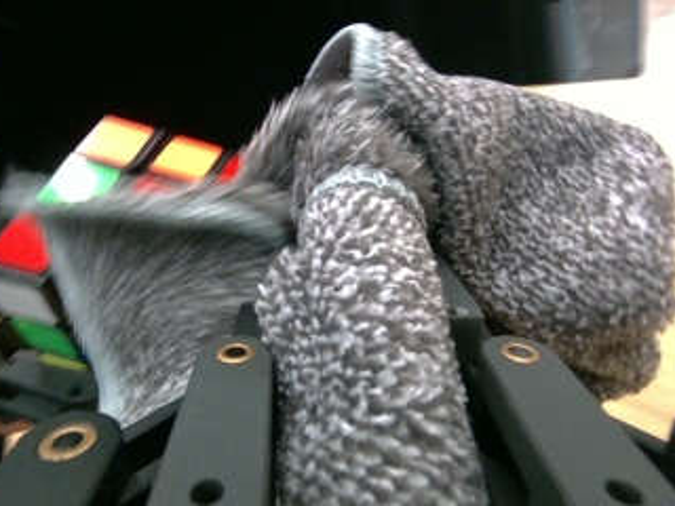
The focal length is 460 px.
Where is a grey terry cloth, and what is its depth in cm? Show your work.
Location: (555, 224)
Opposite edges: (451, 262), (566, 106)
Size in the image = sqrt((566 - 451)^2 + (262 - 106)^2) = 194 px
Actual size ≈ 4.2 cm
Distance from the camera = focal length * actual size / size in the image = 460 * 4.2 / 194 = 10.0 cm
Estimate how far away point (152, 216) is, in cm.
9.4
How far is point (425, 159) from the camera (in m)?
0.090
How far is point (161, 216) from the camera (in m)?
0.094
